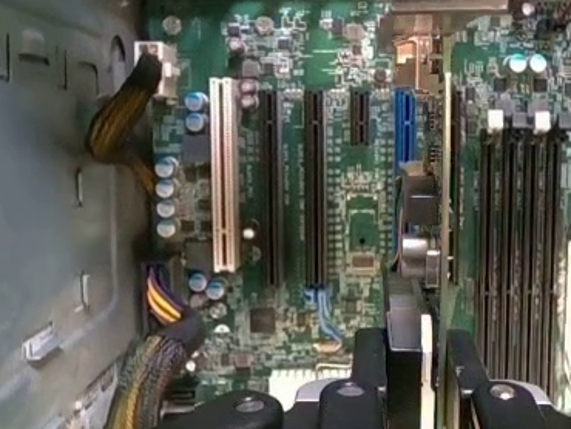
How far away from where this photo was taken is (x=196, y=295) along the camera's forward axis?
0.286 m

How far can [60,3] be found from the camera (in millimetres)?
216

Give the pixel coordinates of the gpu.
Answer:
[415,270]

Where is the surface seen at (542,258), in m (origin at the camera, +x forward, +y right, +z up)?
(0.274, 0.121, -0.021)

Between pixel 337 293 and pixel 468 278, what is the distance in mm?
62

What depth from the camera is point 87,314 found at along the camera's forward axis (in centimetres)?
24.4

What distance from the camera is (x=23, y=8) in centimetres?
19.3

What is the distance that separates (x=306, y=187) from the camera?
0.910 feet

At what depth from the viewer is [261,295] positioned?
29.2 centimetres

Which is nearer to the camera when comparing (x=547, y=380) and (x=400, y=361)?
(x=400, y=361)

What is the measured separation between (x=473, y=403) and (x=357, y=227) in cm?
17.4

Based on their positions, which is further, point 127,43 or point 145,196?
point 145,196

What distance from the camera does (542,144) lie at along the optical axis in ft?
0.856

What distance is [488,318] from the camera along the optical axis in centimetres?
27.9

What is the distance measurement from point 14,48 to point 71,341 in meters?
0.105

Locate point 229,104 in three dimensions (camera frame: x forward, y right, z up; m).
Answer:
(0.267, -0.024, 0.048)

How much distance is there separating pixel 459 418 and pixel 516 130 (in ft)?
0.562

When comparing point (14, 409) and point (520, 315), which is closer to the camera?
point (14, 409)
